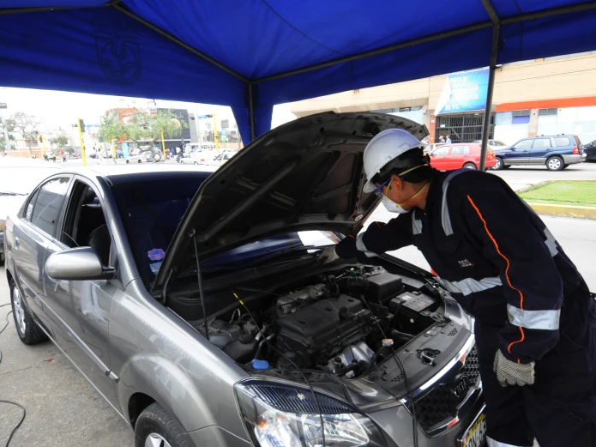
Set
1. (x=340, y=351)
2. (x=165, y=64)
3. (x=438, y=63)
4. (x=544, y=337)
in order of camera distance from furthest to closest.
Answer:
(x=165, y=64) → (x=438, y=63) → (x=340, y=351) → (x=544, y=337)

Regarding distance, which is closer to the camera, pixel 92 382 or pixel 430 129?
pixel 92 382

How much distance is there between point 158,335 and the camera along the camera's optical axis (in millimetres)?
1636

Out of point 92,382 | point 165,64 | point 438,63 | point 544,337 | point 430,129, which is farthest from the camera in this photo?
point 430,129

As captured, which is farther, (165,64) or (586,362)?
(165,64)

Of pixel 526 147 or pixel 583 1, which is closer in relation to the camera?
pixel 583 1

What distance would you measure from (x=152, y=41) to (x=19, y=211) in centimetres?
207

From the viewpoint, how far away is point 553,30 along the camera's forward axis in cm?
249

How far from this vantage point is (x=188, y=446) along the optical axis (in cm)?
148

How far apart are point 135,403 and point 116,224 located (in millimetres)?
915

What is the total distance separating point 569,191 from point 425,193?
11119 millimetres

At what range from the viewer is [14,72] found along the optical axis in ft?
9.52

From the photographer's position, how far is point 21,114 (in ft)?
132

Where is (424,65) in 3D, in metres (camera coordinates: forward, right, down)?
(3.16, 1.08, -1.34)

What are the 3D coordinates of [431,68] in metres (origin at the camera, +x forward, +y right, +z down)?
(3.15, 1.14, -1.32)

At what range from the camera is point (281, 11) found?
2.78 meters

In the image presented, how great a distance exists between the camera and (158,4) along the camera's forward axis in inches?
112

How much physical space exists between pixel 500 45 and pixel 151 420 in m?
3.20

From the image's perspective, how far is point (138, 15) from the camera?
313cm

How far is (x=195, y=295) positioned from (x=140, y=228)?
1.74ft

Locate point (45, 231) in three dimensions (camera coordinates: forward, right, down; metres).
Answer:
(2.90, -1.91, 0.06)

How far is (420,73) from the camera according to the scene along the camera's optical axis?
325 cm

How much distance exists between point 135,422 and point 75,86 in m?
2.79
